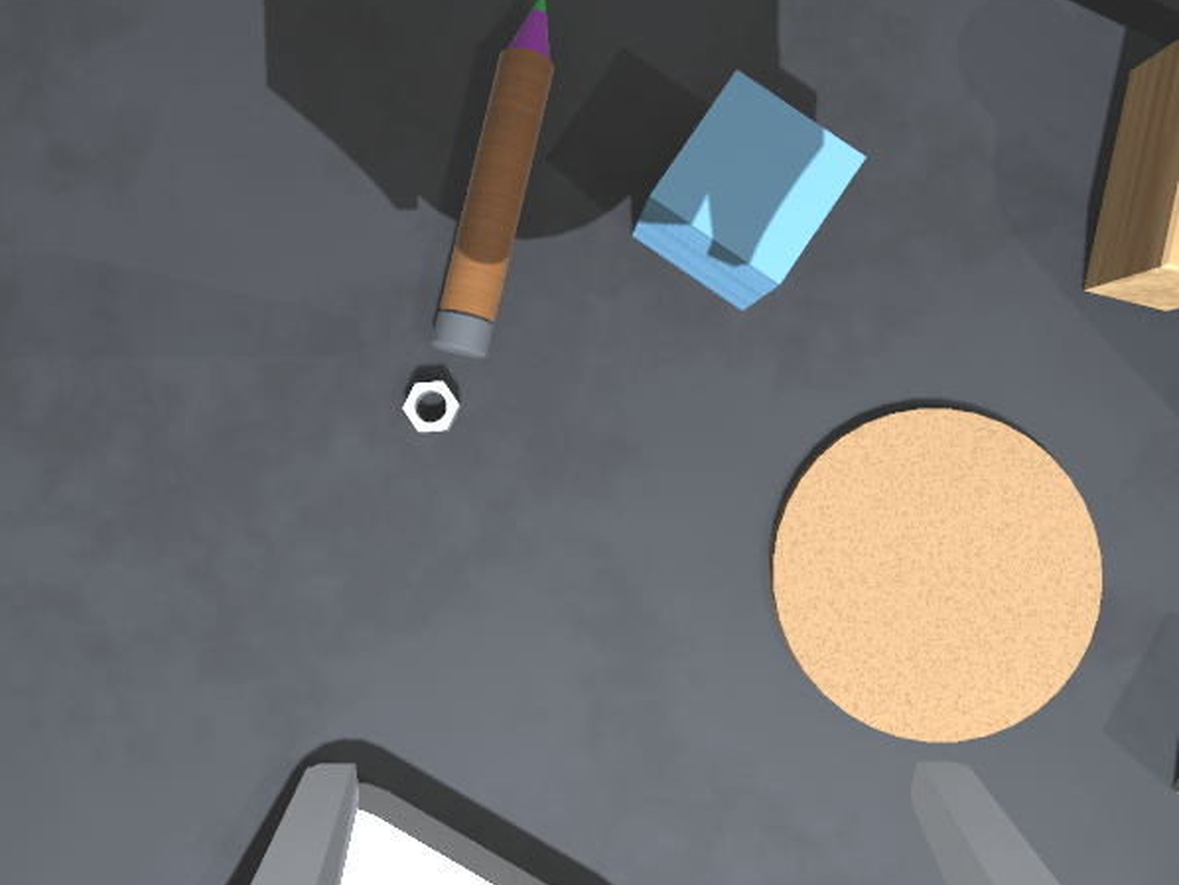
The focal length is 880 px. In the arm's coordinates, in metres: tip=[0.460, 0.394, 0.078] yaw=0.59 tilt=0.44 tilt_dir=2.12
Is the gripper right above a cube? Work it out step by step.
Cube: at (746, 194)
Spot straight below the gripper: (578, 598)
Error right in the image ≈ 0.037 m
Error up in the image ≈ 0.099 m
Image right, in the arm's axes = (cos(yaw), sin(yaw)) = (cos(0.59), sin(0.59)) = (0.831, 0.556)
Image up, in the arm's axes = (-sin(yaw), cos(yaw)) = (-0.556, 0.831)
Move = error right × image right + error up × image up = 0.037 × (0.831, 0.556) + 0.099 × (-0.556, 0.831) = (-0.024, 0.103) m
Target = tip + move = (0.460, 0.394) + (-0.024, 0.103) = (0.436, 0.497) m
Length of the move = √((-0.024)² + 0.103²) = 0.106 m
Lined up (within 0.02 m)? 0.106 ≥ 0.02, so no
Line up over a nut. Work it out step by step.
Nut: at (418, 395)
Spot straight below the gripper: (578, 598)
Error right in the image ≈ -0.042 m
Error up in the image ≈ 0.054 m
Image right, in the arm's axes = (cos(yaw), sin(yaw)) = (cos(0.59), sin(0.59)) = (0.831, 0.556)
Image up, in the arm's axes = (-sin(yaw), cos(yaw)) = (-0.556, 0.831)
Move = error right × image right + error up × image up = -0.042 × (0.831, 0.556) + 0.054 × (-0.556, 0.831) = (-0.065, 0.022) m
Target = tip + move = (0.460, 0.394) + (-0.065, 0.022) = (0.395, 0.416) m
Length of the move = √((-0.065)² + 0.022²) = 0.069 m
Lined up before moving (within 0.02 m)? 0.069 ≥ 0.02, so no
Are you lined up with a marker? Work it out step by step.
Marker: at (495, 190)
Spot straight below the gripper: (578, 598)
Error right in the image ≈ -0.022 m
Error up in the image ≈ 0.106 m
Image right, in the arm's axes = (cos(yaw), sin(yaw)) = (cos(0.59), sin(0.59)) = (0.831, 0.556)
Image up, in the arm's axes = (-sin(yaw), cos(yaw)) = (-0.556, 0.831)
Move = error right × image right + error up × image up = -0.022 × (0.831, 0.556) + 0.106 × (-0.556, 0.831) = (-0.077, 0.076) m
Target = tip + move = (0.460, 0.394) + (-0.077, 0.076) = (0.383, 0.470) m
Length of the move = √((-0.077)² + 0.076²) = 0.108 m
Lined up (within 0.02 m)? 0.108 ≥ 0.02, so no
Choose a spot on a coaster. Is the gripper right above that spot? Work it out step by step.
Coaster: at (935, 574)
Spot straight below the gripper: (578, 598)
Error right in the image ≈ 0.094 m
Error up in the image ≈ 0.006 m
Image right, in the arm's axes = (cos(yaw), sin(yaw)) = (cos(0.59), sin(0.59)) = (0.831, 0.556)
Image up, in the arm's axes = (-sin(yaw), cos(yaw)) = (-0.556, 0.831)
Move = error right × image right + error up × image up = 0.094 × (0.831, 0.556) + 0.006 × (-0.556, 0.831) = (0.075, 0.057) m
Target = tip + move = (0.460, 0.394) + (0.075, 0.057) = (0.535, 0.451) m
Length of the move = √(0.075² + 0.057²) = 0.094 m
Lined up (within 0.02 m)? 0.094 ≥ 0.02, so no
